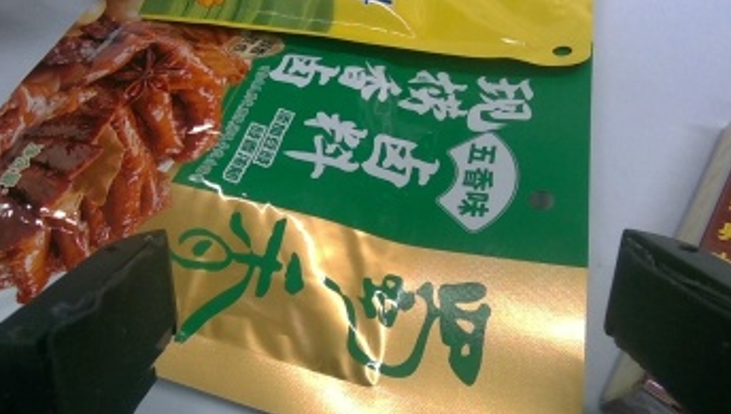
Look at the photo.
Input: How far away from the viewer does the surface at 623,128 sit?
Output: 0.18 m
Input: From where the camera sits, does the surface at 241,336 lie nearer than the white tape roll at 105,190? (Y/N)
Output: not in the image
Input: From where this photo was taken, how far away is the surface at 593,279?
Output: 0.15 m
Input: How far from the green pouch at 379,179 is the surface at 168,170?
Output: 0.07 m
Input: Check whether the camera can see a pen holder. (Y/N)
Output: N
